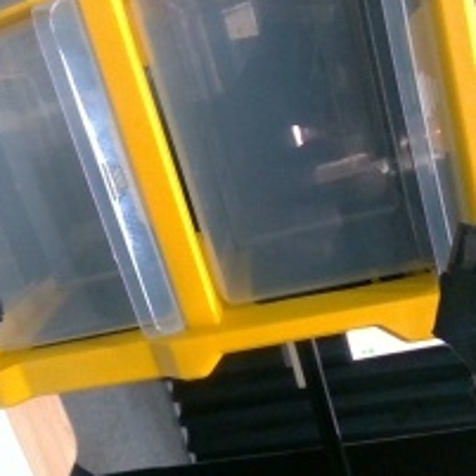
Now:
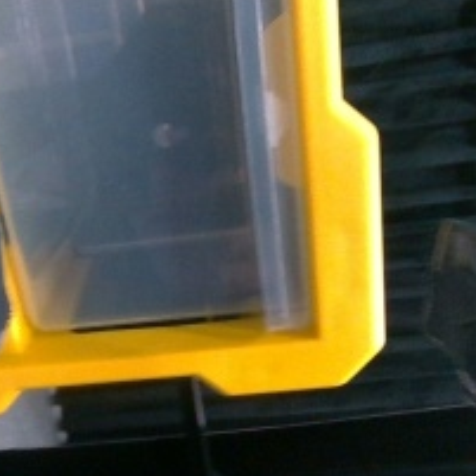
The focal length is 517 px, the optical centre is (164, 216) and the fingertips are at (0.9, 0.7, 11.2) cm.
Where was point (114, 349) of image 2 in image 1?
[297, 311]
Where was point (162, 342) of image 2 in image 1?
[338, 302]
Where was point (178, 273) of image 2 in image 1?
[338, 248]
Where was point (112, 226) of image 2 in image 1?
[267, 217]
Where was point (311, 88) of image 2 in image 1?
[458, 62]
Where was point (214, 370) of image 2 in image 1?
[393, 320]
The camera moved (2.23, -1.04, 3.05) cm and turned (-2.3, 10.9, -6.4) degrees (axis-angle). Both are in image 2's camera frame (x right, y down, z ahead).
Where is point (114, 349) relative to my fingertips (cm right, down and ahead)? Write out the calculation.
In image 1: (297, 311)
Lens distortion: small
With the camera's turn undone = (297, 311) rotated by (2.3, -10.9, 6.4) degrees = (186, 296)
Parallax in x = 186 - 114 = 72 px
Pixels from centre = 186 - 164 = 22 px
Depth = (focal length * move right - pixels from centre * move ahead) / parallax = (517 * 2.23 - 22 * 3.05) / 72 = (1152.91 - 67.1) / 72 = 1085.81 / 72 = 15.1 cm
Right of the camera = (x - centre x) * depth / focal length = (114 - 164) * 15.1 / 517 = -1.5 cm
Down from the camera = (y - centre y) * depth / focal length = (349 - 216) * 15.1 / 517 = 3.9 cm
Offset = (right, down, depth) - fingertips = (-1.5, 3.9, 15.1) - (0.9, 0.7, 11.2) = (-2.4, 3.2, 3.9) cm
Between the fingers? no
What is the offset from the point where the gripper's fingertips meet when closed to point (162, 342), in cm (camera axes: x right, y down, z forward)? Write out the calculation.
In image 1: (338, 302)
Lens distortion: small
With the camera's turn undone = (338, 302) rotated by (2.3, -10.9, 6.4) degrees = (225, 290)
Parallax in x = 225 - 162 = 63 px
Pixels from centre = 225 - 164 = 61 px
Depth = (focal length * move right - pixels from centre * move ahead) / parallax = (517 * 2.23 - 61 * 3.05) / 63 = (1152.91 - 186.05) / 63 = 966.86 / 63 = 15.3 cm
Right of the camera = (x - centre x) * depth / focal length = (162 - 164) * 15.3 / 517 = -0.1 cm
Down from the camera = (y - centre y) * depth / focal length = (342 - 216) * 15.3 / 517 = 3.7 cm
Offset = (right, down, depth) - fingertips = (-0.1, 3.7, 15.3) - (0.9, 0.7, 11.2) = (-1.0, 3.0, 4.1) cm
Between the fingers? no
